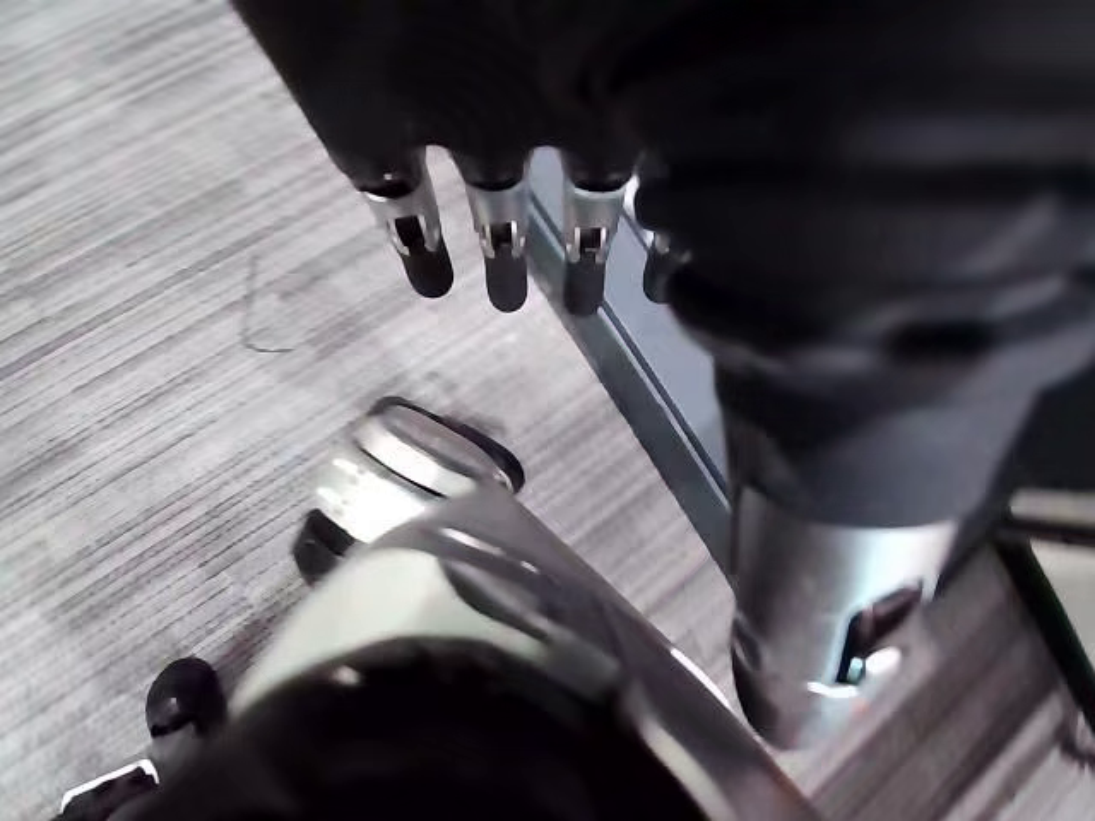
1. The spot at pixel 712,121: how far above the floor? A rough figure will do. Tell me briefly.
Measured up from the floor, the spot at pixel 712,121 is at 0.53 m.
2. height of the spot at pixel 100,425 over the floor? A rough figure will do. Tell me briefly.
The spot at pixel 100,425 is 0.00 m above the floor.
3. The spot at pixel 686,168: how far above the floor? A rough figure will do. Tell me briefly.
Measured up from the floor, the spot at pixel 686,168 is at 0.52 m.
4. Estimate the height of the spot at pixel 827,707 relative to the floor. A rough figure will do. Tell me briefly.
Relative to the floor, the height of the spot at pixel 827,707 is 0.47 m.
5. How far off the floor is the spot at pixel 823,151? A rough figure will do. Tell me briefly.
The spot at pixel 823,151 is 0.53 m above the floor.
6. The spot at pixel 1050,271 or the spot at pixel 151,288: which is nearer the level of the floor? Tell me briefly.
The one that's lower is the spot at pixel 151,288.
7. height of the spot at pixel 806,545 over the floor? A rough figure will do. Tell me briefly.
Measured up from the floor, the spot at pixel 806,545 is at 0.50 m.
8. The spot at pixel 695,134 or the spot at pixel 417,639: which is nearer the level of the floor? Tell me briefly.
The one that's lower is the spot at pixel 417,639.
